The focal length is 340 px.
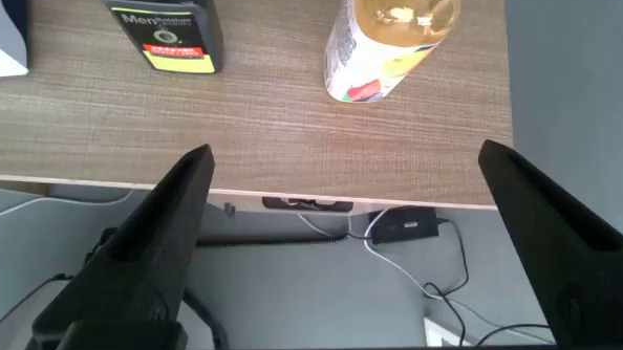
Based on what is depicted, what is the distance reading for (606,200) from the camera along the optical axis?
4.029 ft

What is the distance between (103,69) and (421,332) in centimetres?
107.3

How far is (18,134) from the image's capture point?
11.55 inches

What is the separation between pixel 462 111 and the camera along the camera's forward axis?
13.46 inches

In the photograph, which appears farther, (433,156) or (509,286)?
(509,286)

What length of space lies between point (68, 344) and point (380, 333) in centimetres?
110.0

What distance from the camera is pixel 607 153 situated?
1272 mm

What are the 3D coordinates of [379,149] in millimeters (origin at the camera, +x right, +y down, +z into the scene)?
(64, -25, 323)

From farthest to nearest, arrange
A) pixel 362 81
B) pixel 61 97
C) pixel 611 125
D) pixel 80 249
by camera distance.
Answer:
1. pixel 611 125
2. pixel 80 249
3. pixel 61 97
4. pixel 362 81

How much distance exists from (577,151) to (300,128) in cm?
138.4

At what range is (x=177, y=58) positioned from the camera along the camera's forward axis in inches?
10.84

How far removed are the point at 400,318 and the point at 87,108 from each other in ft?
3.307

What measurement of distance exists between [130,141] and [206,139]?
6.6cm

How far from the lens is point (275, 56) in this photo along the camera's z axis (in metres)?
0.329

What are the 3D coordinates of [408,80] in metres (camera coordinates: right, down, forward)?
(0.097, -0.096, 0.340)

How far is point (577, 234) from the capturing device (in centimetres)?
7.7

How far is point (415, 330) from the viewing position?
104.1 cm

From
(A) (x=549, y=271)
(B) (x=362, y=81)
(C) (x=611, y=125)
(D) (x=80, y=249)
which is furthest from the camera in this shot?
(C) (x=611, y=125)

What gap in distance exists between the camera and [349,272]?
3.416ft

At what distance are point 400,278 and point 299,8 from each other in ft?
3.019

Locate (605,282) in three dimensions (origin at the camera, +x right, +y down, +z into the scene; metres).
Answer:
(0.058, 0.021, 0.066)

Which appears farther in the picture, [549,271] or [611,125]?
[611,125]

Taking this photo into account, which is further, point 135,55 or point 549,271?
point 135,55
